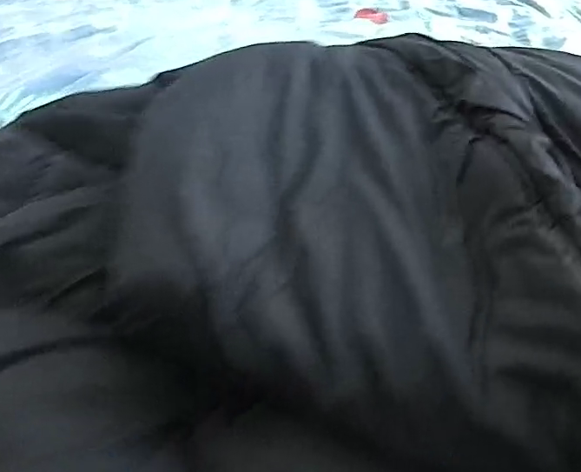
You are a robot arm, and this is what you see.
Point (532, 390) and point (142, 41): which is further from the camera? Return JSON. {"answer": "point (142, 41)"}
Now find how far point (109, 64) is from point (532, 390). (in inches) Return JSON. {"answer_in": 18.0}
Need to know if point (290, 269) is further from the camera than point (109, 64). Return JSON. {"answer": false}
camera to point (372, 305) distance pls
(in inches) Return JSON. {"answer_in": 6.7}
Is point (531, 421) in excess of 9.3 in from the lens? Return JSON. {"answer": false}
